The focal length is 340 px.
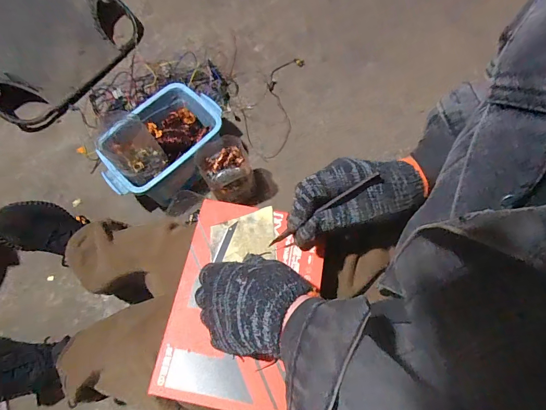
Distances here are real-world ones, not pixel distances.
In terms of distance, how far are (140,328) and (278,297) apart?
0.787 feet

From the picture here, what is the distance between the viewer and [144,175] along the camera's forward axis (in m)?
0.733

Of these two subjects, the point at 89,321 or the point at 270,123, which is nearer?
the point at 89,321

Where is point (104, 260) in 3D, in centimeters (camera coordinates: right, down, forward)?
(-29.3, 9.6, 59.1)

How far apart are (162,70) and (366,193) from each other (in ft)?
2.603

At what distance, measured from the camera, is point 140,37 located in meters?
1.072

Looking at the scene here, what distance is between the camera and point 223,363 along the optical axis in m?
0.339

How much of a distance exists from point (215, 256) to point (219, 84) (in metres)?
0.711

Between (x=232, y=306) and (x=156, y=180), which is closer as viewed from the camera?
(x=232, y=306)

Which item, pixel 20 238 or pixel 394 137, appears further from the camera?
pixel 394 137

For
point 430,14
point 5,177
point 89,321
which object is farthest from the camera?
point 430,14

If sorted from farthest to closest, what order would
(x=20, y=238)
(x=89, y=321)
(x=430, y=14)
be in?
1. (x=430, y=14)
2. (x=89, y=321)
3. (x=20, y=238)

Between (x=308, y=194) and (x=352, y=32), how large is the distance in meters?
0.925

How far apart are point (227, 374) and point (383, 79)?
91.6 cm

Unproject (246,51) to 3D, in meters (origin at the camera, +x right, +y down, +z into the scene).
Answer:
(-0.080, -0.463, 1.030)

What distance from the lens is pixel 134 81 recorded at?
0.878 meters

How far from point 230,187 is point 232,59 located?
1.469 ft

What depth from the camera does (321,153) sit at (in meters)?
0.912

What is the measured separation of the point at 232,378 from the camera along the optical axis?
332mm

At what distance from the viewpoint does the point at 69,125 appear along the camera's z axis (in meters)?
0.970

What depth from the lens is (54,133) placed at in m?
0.963

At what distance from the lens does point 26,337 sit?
0.784m

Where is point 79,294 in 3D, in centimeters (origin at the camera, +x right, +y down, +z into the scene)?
(-46.1, 21.3, 81.0)
